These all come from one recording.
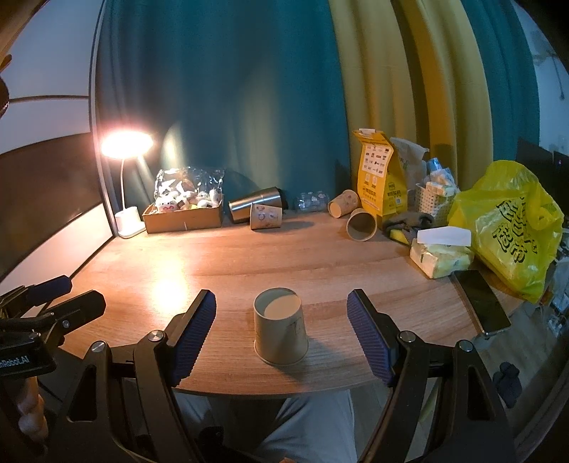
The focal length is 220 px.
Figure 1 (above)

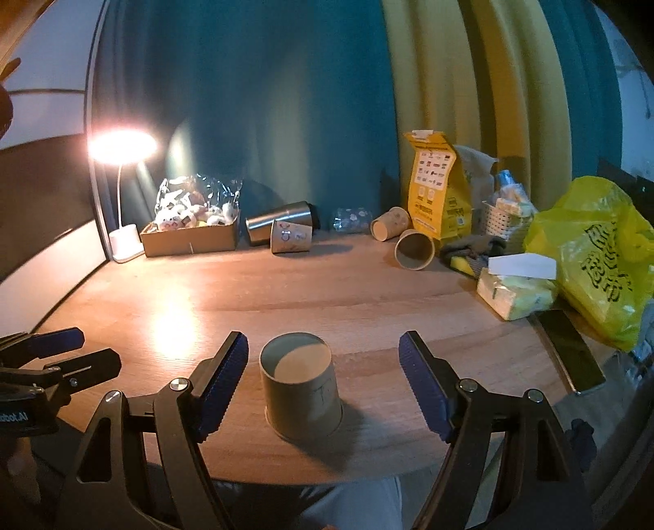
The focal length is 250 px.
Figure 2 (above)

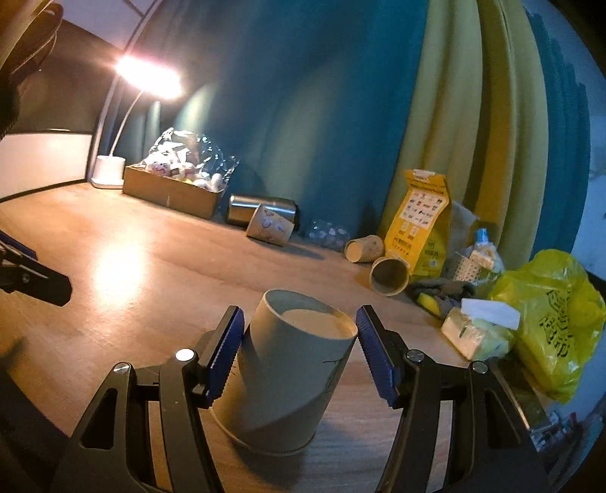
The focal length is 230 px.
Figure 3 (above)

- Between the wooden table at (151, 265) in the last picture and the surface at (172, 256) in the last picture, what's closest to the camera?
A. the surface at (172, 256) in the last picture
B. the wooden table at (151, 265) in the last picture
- B
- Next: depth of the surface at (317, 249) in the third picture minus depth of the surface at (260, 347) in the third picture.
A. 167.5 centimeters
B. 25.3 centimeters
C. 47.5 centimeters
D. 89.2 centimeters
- C
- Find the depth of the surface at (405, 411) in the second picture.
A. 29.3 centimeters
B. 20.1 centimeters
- B
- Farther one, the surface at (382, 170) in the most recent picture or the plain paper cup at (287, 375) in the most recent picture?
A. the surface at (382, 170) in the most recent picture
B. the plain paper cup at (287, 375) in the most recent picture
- A
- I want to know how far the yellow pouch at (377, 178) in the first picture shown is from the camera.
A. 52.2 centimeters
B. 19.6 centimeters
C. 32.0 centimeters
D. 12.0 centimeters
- A
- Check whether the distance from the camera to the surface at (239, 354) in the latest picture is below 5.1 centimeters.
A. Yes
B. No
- B
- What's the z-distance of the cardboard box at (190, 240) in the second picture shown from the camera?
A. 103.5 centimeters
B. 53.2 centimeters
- B
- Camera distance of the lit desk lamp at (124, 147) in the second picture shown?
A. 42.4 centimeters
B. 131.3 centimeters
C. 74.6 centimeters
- A
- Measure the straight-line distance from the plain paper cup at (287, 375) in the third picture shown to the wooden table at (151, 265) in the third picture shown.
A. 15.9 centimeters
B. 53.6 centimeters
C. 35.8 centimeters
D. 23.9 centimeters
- D
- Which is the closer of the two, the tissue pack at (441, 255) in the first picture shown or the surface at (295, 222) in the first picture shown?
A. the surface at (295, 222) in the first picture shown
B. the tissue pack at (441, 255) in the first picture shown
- B
